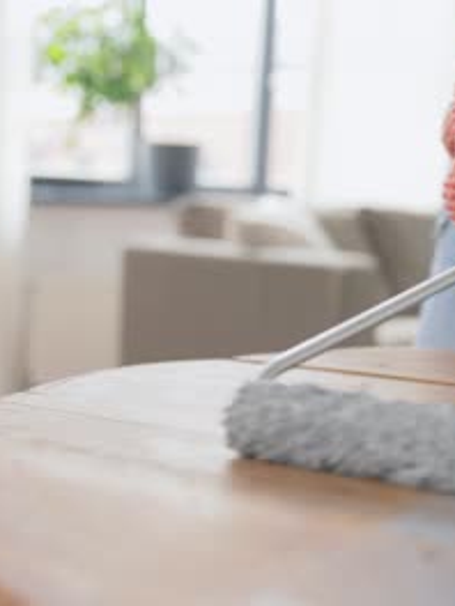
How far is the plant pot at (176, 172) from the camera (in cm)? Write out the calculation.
Endpoints: (166, 144), (166, 200)
Real size ≈ 19.4 cm
Size in the image = 200 − 144 = 56 px
Focal length ≈ 1230 px
Depth = focal length × real size ÷ size in the image = 1230 × 19.4 ÷ 56 = 426.1 cm
